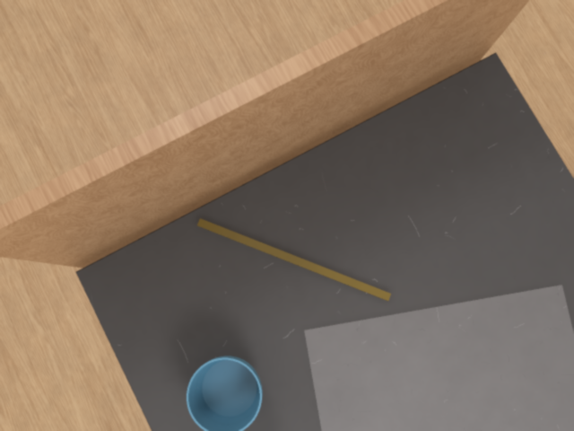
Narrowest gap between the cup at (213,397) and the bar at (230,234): 142mm
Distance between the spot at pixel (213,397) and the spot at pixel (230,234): 215mm
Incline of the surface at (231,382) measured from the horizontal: 0°
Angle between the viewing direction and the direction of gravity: 8°
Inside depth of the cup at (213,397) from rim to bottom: 64mm
